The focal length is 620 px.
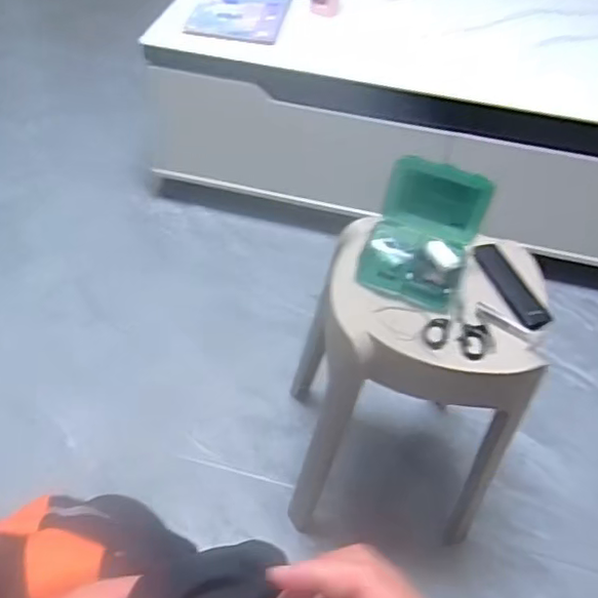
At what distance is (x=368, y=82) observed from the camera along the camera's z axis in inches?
57.22

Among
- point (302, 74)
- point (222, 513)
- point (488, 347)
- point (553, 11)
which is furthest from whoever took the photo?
point (553, 11)

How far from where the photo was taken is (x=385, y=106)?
150.7cm

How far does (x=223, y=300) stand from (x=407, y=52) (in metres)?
0.75

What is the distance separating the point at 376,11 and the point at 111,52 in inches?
37.12

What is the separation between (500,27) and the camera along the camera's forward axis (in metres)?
1.58

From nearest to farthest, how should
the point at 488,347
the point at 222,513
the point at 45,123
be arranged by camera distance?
the point at 488,347 → the point at 222,513 → the point at 45,123

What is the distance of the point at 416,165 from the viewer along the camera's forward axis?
82.9 cm

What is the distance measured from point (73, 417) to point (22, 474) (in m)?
0.14

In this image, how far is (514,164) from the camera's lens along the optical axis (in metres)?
1.56

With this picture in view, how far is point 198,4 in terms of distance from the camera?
149.8 cm

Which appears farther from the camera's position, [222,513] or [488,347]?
[222,513]

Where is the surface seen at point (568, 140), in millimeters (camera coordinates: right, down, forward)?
(609, -359, 1497)

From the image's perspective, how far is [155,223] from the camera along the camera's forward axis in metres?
1.56

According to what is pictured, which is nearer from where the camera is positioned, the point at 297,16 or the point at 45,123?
the point at 297,16

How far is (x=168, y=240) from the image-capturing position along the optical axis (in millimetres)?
1519

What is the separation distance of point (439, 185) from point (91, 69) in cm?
159.9

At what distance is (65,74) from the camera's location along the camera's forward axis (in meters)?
2.01

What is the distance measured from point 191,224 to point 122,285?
26.5 cm

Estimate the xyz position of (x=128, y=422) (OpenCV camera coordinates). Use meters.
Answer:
(-0.327, 0.237, 1.146)

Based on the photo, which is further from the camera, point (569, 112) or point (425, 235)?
point (569, 112)

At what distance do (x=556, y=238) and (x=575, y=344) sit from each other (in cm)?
42.2

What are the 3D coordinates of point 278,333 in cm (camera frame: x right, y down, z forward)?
(-4.5, 7.5, 129.5)
